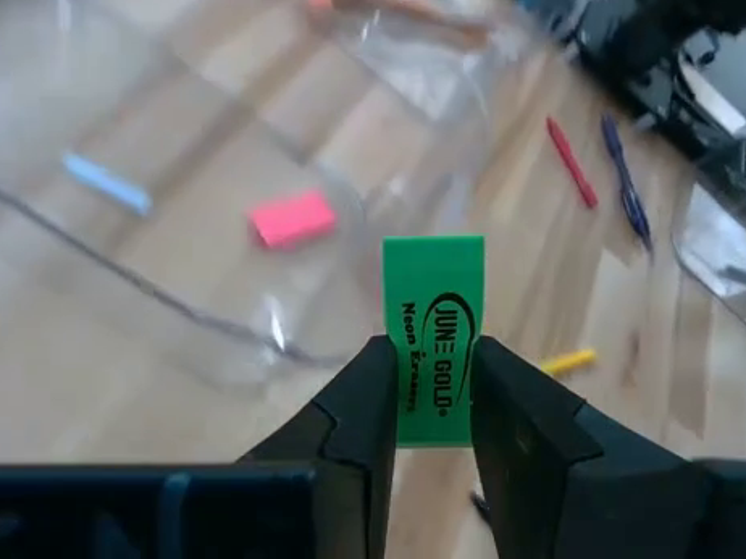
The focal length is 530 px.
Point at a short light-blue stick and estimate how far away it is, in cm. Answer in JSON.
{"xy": [105, 183], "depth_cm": 25.2}
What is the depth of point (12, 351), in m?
0.21
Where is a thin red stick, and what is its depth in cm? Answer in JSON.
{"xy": [567, 159], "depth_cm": 44.0}
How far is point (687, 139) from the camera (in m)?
0.54
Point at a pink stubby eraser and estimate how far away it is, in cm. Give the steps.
Location: (293, 220)
Opposite edges: (251, 235), (332, 208)
Size in pixels = √((332 - 251)² + (235 - 208)²) = 85 px
Physical size ≈ 5.0 cm
Distance = focal length × physical size / size in pixels = 530 × 5.0 / 85 = 31.2 cm
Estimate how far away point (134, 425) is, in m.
0.22
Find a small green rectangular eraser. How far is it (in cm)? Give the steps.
Location: (433, 341)
Opposite edges: (433, 236), (433, 446)
Size in pixels = 446 - 236 = 210 px
Physical size ≈ 4.2 cm
Distance = focal length × physical size / size in pixels = 530 × 4.2 / 210 = 10.6 cm
